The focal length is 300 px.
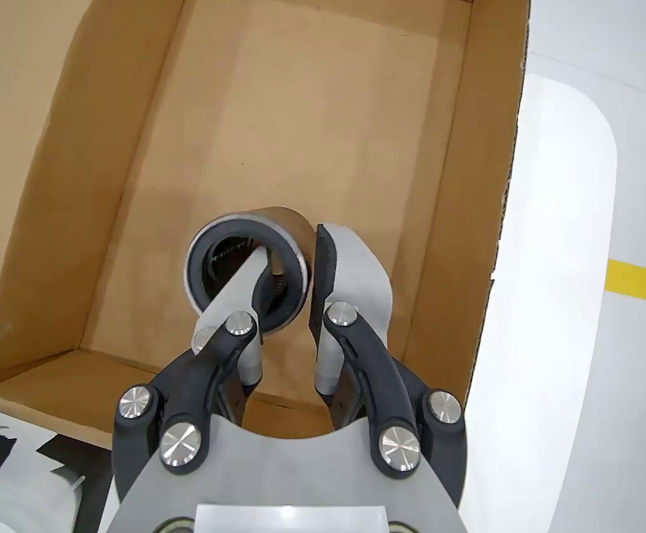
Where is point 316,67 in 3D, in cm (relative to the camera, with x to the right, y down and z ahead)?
(-0.6, -13.8, 19.4)

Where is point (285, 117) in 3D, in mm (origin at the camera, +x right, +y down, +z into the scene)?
(-27, -100, 192)

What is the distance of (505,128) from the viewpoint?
0.486 feet

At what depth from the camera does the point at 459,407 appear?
0.243ft

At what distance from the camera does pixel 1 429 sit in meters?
0.15

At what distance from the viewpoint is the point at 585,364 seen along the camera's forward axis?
0.702 feet

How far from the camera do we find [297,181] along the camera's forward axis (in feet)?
0.63

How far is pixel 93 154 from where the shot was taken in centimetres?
15.4

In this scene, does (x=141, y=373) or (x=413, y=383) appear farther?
(x=141, y=373)

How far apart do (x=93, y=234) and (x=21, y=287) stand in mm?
47

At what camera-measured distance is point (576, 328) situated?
213 mm

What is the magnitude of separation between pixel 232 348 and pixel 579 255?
249 mm

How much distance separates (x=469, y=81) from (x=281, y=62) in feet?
0.43

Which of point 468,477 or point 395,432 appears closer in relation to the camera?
point 395,432

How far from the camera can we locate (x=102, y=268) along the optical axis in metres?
0.18

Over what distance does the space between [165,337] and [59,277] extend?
6.9 cm

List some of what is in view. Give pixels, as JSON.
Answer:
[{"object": "bushing", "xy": [271, 213]}]

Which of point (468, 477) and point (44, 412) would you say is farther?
point (468, 477)
